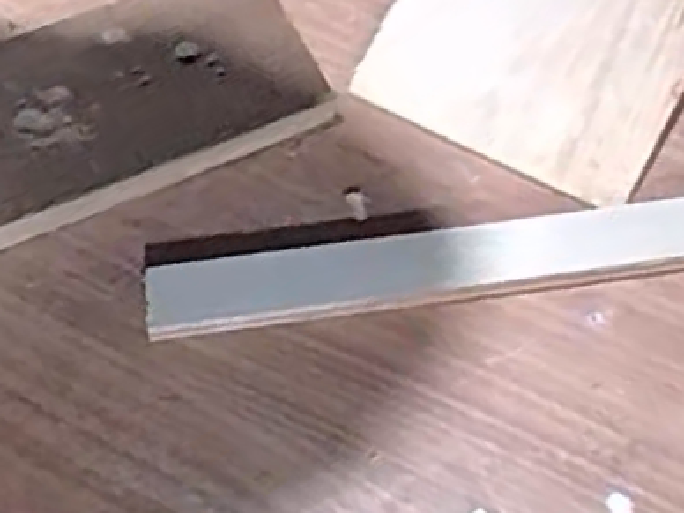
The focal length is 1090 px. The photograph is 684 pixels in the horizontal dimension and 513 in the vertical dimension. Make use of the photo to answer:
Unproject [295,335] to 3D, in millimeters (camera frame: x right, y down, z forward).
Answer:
(-19, 32, 443)

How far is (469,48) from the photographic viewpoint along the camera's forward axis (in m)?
0.493

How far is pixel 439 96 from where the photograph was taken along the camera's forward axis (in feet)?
1.615

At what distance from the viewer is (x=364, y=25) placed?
512mm

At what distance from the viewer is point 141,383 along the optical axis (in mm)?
432

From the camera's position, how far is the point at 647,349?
1.475ft

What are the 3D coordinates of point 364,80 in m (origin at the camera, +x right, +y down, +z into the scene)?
(0.010, -0.081, 0.494)

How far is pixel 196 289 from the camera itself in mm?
437

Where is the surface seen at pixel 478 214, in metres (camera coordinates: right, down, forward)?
(0.058, -0.019, 0.469)

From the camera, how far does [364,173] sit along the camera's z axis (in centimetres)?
47.7

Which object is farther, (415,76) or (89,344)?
(415,76)

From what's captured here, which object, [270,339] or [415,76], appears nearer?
[270,339]

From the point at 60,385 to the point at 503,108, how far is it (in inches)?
8.83

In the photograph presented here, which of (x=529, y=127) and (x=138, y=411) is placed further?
(x=529, y=127)

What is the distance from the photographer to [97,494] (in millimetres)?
409

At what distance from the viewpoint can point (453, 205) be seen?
0.469m

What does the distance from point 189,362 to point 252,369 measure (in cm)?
2.6

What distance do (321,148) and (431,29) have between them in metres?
0.078

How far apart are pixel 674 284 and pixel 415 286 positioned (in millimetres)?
110

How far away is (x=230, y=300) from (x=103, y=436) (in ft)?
0.235
